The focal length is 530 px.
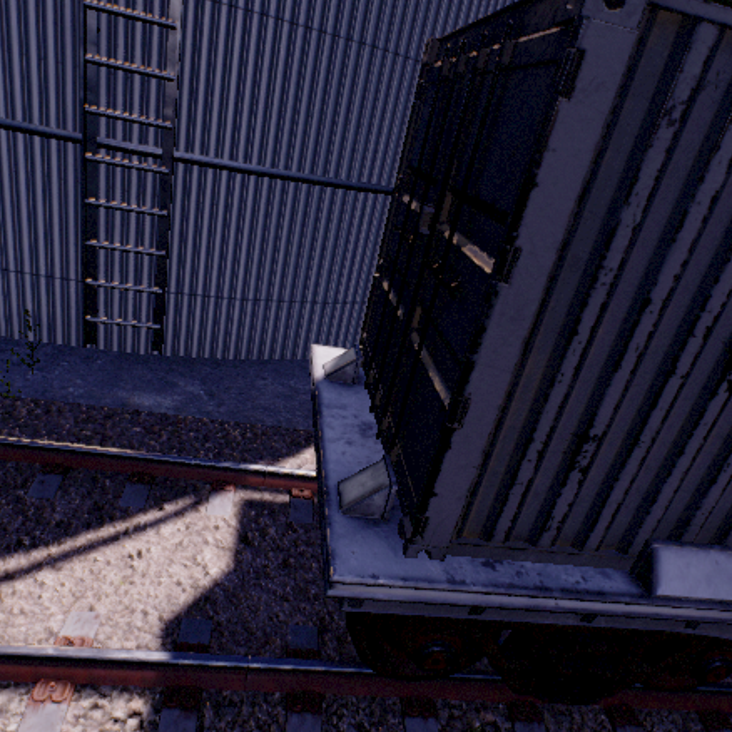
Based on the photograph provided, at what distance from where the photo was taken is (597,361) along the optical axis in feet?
8.41

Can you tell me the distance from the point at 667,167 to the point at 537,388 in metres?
1.06

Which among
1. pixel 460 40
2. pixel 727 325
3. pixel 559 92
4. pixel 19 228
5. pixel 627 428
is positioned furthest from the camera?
pixel 19 228

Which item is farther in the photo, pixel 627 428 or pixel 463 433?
pixel 627 428

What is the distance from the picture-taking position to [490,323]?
91.2 inches

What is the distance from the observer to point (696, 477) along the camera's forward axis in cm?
296

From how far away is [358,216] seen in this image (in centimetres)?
804

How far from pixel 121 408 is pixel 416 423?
14.7ft

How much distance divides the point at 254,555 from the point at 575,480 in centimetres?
287

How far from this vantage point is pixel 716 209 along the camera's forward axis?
2307mm

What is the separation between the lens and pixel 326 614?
4179 millimetres

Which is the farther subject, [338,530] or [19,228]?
[19,228]

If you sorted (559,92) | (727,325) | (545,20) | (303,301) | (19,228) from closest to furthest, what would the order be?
(559,92) < (545,20) < (727,325) < (19,228) < (303,301)

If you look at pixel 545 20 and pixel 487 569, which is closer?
pixel 545 20

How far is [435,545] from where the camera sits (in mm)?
2843

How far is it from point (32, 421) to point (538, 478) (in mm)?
5194

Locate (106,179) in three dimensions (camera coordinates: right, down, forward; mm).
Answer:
(-3274, -2335, 6610)

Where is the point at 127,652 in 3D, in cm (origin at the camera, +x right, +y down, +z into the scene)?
(-151, 181, 331)

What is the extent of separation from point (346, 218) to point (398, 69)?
208 cm

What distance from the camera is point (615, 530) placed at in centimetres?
307

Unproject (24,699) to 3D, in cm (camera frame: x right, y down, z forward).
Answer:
(-205, 200, 312)

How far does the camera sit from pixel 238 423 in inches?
257

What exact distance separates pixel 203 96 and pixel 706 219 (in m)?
6.03
